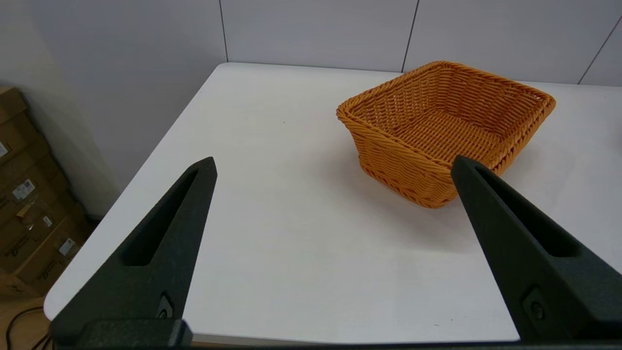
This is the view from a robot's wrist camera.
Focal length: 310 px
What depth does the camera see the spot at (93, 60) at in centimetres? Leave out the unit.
71
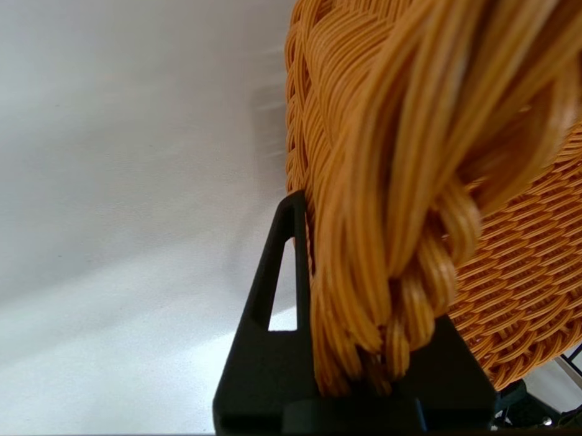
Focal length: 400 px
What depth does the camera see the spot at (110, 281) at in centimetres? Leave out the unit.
17
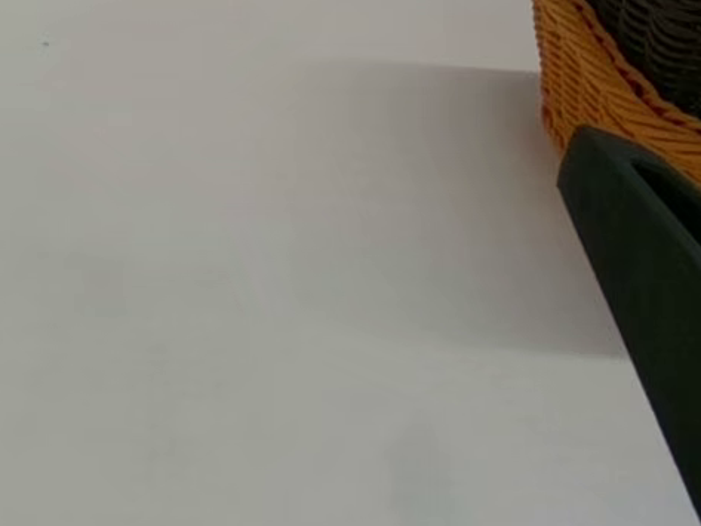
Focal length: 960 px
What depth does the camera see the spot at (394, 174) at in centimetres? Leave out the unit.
47
